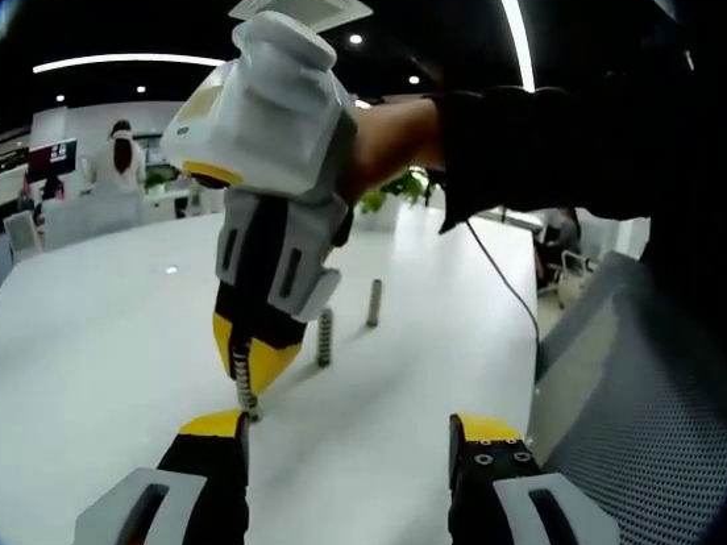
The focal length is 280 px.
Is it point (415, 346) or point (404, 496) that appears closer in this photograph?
point (404, 496)

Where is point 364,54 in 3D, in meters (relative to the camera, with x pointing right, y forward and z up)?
(0.038, 3.182, 3.214)

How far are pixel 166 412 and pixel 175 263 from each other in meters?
0.40

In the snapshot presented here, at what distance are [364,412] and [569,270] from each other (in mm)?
3769

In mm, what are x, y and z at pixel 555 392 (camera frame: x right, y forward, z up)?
(236, 258, -143)

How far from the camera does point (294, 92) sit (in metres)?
0.08

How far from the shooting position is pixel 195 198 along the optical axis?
2.33 metres

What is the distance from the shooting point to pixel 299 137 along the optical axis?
0.10 metres

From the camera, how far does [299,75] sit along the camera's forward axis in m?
0.08

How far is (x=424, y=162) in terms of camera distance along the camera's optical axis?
0.17m

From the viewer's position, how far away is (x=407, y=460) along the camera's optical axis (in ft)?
0.53

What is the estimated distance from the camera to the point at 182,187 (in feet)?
7.74

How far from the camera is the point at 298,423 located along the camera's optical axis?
18.4 cm

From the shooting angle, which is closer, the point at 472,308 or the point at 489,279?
the point at 472,308

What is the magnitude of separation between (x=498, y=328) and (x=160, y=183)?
349.1 centimetres

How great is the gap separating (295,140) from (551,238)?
374.2 cm

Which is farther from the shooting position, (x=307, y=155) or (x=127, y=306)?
(x=127, y=306)

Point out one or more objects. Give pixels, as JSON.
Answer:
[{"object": "mesh chair", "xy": [649, 395]}]
